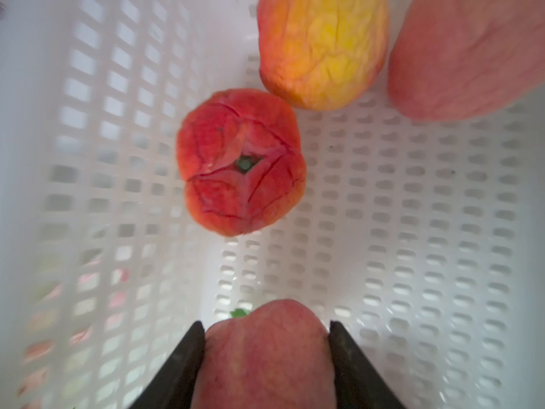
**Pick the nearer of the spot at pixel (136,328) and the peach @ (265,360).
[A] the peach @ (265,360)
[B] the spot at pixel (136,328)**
[A] the peach @ (265,360)

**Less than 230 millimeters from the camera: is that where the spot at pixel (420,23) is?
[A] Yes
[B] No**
[A] Yes

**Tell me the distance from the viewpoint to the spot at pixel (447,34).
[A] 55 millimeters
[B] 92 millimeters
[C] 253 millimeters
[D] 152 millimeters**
[B] 92 millimeters

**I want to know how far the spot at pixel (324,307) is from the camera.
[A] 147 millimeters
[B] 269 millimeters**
[A] 147 millimeters

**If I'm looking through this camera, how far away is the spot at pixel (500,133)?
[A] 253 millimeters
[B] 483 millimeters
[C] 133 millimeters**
[C] 133 millimeters

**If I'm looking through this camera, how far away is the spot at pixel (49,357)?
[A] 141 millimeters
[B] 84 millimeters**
[B] 84 millimeters

